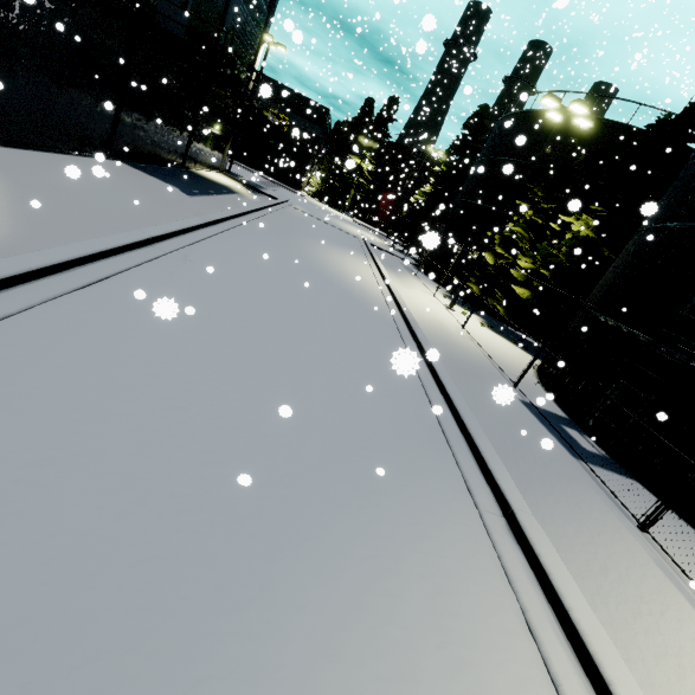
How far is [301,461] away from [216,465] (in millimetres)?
1052

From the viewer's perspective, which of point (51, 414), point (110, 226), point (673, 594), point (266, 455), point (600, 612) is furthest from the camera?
point (110, 226)

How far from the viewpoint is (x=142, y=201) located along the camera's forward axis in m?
12.2

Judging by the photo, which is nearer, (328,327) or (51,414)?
(51,414)

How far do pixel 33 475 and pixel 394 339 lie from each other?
9.01m

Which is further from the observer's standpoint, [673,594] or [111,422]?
[673,594]

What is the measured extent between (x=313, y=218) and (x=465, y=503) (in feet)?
96.7

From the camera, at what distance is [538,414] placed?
1035 centimetres

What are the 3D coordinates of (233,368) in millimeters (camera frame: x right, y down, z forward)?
(-1738, 323, 5743)

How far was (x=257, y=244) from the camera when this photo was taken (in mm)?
13868

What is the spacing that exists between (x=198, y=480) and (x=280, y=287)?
24.4ft

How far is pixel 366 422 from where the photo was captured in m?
6.13

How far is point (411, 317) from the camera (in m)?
13.1

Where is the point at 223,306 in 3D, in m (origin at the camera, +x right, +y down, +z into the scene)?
(-2.52, -0.84, 7.61)

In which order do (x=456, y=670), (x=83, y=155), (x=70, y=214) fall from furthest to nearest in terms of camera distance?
(x=83, y=155), (x=70, y=214), (x=456, y=670)

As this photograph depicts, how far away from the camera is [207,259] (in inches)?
384

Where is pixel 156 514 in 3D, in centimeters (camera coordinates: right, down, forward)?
(-162, 142, 319)

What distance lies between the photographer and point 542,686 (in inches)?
137

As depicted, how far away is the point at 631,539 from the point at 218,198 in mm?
20849

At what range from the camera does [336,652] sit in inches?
114

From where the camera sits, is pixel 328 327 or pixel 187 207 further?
pixel 187 207

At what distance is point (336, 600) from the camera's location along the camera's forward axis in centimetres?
325

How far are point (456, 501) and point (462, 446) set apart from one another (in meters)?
1.53
